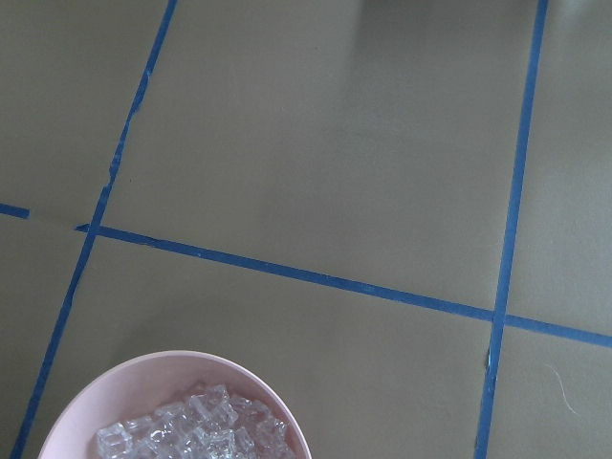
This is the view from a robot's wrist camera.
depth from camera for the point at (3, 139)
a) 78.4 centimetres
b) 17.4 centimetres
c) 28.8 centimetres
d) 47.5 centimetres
d) 47.5 centimetres

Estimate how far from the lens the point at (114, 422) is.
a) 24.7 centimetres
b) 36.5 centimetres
b) 36.5 centimetres

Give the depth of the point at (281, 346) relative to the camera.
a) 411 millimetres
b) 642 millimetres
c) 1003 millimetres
a) 411 millimetres

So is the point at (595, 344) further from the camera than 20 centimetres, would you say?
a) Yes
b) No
a) Yes

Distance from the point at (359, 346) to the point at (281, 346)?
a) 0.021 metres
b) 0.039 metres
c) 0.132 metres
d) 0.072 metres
d) 0.072 metres

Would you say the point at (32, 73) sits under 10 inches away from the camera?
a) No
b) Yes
a) No

